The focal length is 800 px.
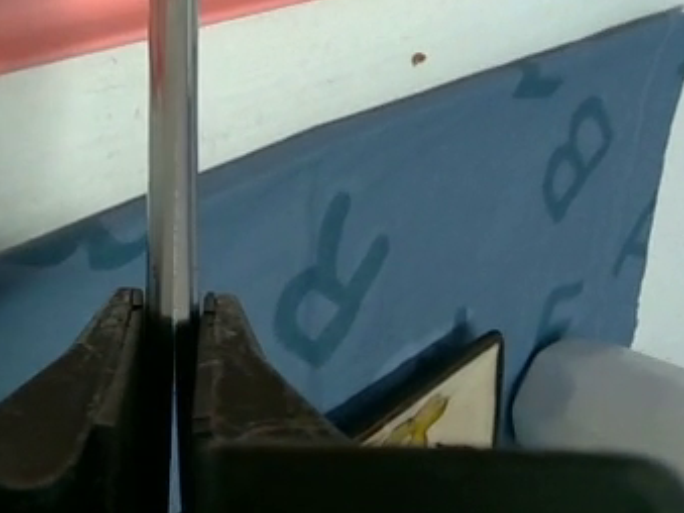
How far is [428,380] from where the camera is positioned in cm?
33.3

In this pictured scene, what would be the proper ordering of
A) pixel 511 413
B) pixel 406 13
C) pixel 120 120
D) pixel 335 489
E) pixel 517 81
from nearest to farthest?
1. pixel 335 489
2. pixel 120 120
3. pixel 406 13
4. pixel 517 81
5. pixel 511 413

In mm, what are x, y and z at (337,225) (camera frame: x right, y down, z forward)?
(-2, -11, 278)

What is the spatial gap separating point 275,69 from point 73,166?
72 millimetres

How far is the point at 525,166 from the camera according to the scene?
1.206ft

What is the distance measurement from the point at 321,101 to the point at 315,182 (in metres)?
0.03

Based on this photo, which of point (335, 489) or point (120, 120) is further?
point (120, 120)

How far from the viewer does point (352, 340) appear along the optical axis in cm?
30.9

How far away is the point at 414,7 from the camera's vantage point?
277mm

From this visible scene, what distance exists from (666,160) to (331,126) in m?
0.32

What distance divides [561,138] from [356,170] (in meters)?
0.15

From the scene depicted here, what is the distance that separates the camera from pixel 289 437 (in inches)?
3.25

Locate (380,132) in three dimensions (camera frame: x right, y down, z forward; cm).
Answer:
(1.2, -4.3, 27.6)

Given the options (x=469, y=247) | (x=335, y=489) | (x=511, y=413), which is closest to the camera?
(x=335, y=489)

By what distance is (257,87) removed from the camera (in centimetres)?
23.2

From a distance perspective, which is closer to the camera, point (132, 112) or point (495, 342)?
point (132, 112)

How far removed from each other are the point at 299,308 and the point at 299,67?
8.4 cm

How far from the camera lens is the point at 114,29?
17.8 centimetres

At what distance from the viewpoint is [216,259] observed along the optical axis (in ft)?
0.78

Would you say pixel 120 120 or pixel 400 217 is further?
pixel 400 217

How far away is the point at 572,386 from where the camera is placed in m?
0.43

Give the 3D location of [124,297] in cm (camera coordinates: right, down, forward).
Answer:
(-3.9, 0.7, 13.8)

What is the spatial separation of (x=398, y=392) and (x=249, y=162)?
13.9cm
